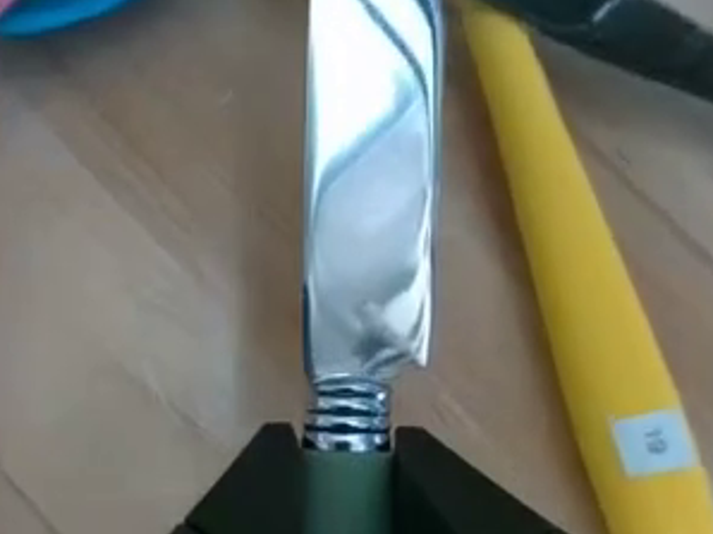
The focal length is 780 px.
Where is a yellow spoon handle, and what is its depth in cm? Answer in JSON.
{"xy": [640, 453], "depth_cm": 12.7}
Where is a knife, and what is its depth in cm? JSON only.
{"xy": [374, 8], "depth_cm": 10.6}
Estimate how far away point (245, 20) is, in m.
0.148
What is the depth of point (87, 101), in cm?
13.8
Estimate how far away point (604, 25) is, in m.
0.144
